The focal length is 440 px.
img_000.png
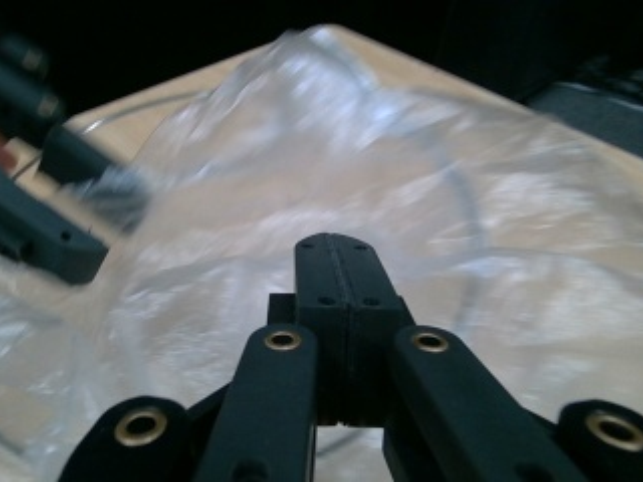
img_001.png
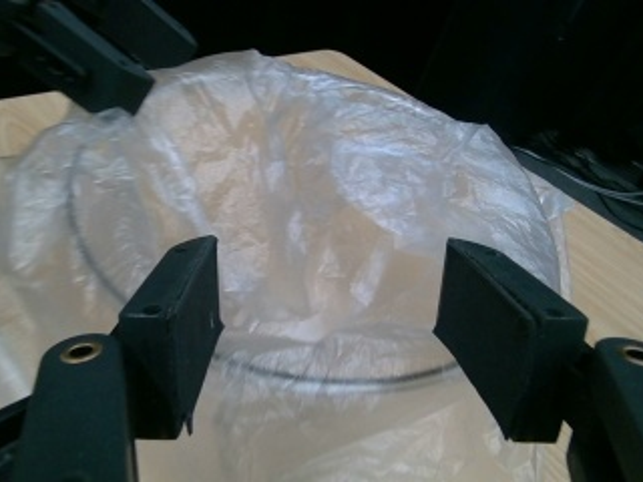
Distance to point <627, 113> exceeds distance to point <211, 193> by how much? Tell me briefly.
Around 1634 mm, I think.
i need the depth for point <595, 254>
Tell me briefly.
Around 430 mm.
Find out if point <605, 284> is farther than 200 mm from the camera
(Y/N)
Y
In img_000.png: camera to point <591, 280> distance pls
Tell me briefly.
Close to 325 mm.
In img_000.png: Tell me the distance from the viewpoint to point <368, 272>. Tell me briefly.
About 106 mm.
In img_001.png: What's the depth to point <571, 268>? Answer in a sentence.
The camera is 406 mm from point <571, 268>.
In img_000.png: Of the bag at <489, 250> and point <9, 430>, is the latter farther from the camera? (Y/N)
N
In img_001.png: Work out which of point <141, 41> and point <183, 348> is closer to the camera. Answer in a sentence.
It's point <183, 348>.
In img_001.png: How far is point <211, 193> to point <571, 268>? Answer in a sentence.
I'd say 347 mm.
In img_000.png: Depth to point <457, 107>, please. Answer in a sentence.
That's 470 mm.
